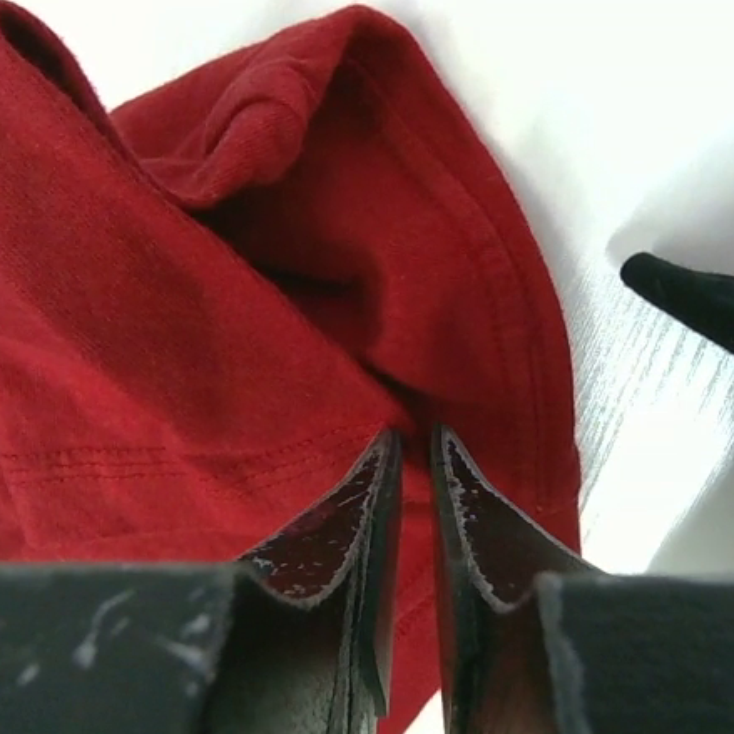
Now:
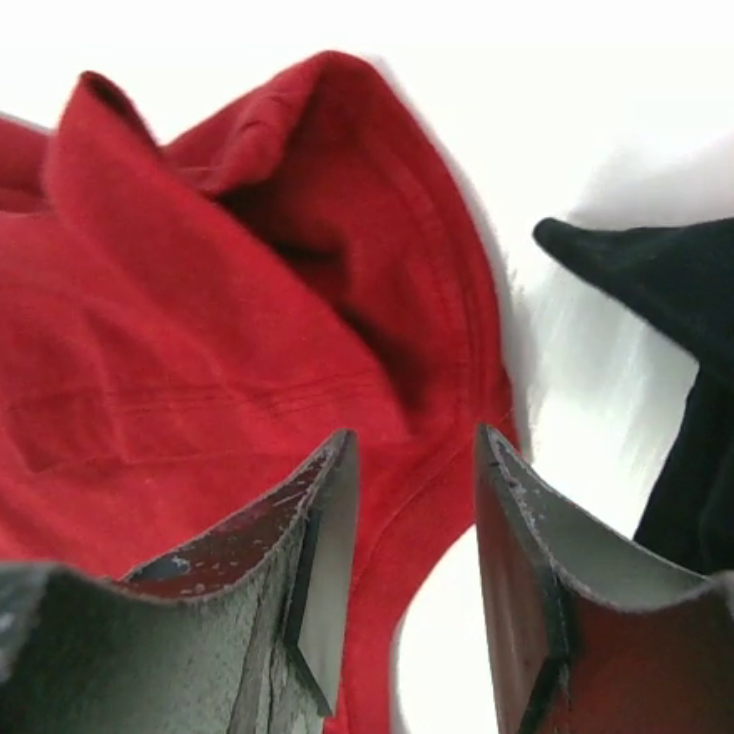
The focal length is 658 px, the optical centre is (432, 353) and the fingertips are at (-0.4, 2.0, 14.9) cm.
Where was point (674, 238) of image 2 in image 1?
out of view
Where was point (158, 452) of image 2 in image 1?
[78, 532]
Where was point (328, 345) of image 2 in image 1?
[338, 400]
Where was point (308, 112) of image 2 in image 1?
[330, 89]
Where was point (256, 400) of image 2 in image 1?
[223, 473]
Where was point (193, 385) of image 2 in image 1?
[134, 446]
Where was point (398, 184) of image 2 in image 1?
[444, 198]
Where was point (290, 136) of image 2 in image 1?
[312, 120]
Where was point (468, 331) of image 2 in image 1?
[533, 395]
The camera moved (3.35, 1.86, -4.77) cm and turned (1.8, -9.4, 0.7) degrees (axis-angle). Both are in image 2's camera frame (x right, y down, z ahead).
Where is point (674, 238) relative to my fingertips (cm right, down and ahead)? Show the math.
Match in image 1: out of view, so can't triangulate
Depth: about 13.7 cm
Right of the camera = (x - centre x) * depth / focal length = (674 - 432) * 13.7 / 658 = 5.0 cm
Down from the camera = (y - centre y) * depth / focal length = (238 - 353) * 13.7 / 658 = -2.4 cm
From the fingertips = (right, down, depth) - fingertips = (5.0, -2.4, 13.7) - (-0.4, 2.0, 14.9) = (5.4, -4.4, -1.2) cm
Between the fingers? no
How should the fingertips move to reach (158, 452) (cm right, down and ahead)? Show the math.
Match in image 1: (78, 532)
Lens distortion: small
Corrected for the turn = (78, 532) rotated by (-1.8, 9.4, -0.7) degrees = (207, 545)
Shift in y = 545 - 452 = 93 px
Pixels from centre = 545 - 353 = 192 px
Depth = (focal length * move down - pixels from centre * move ahead) / shift = (658 * 1.86 - 192 * (-4.77)) / 93 = (1223.88 - (-915.84)) / 93 = 2139.72 / 93 = 23.0 cm
Right of the camera = (x - centre x) * depth / focal length = (158 - 432) * 23.0 / 658 = -9.6 cm
Down from the camera = (y - centre y) * depth / focal length = (452 - 353) * 23.0 / 658 = 3.5 cm
From the fingertips = (right, down, depth) - fingertips = (-9.6, 3.5, 23.0) - (-0.4, 2.0, 14.9) = (-9.2, 1.5, 8.1) cm
Between the fingers? no
